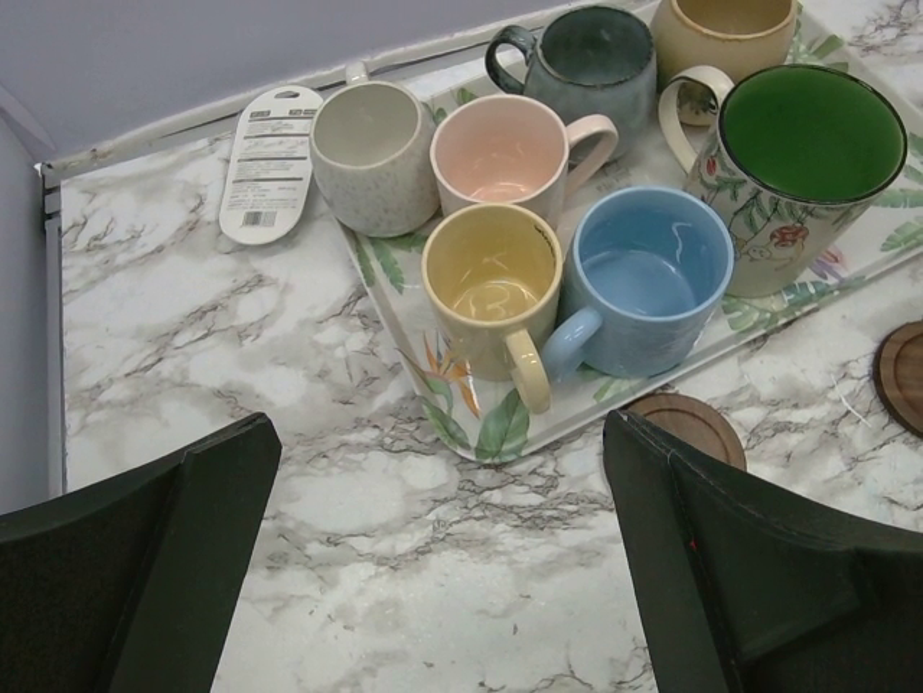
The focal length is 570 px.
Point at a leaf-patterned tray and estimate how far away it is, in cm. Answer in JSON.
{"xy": [482, 419], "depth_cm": 38.7}
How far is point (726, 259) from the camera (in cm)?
32.1
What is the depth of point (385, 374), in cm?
40.8
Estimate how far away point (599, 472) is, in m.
0.371
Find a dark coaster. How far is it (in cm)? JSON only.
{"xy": [899, 357], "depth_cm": 37.8}
